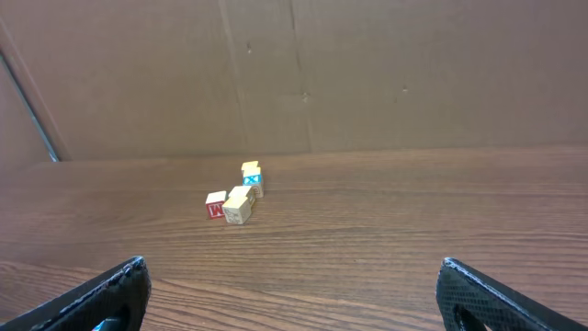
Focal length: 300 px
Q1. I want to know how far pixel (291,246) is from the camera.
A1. 38.6 cm.

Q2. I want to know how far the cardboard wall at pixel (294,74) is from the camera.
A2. 58.7 cm.

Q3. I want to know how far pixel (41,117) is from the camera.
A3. 87.4 cm.

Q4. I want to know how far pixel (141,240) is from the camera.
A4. 45.4 cm.

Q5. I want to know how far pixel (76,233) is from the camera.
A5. 50.2 cm.

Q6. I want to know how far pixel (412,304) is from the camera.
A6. 28.4 cm.

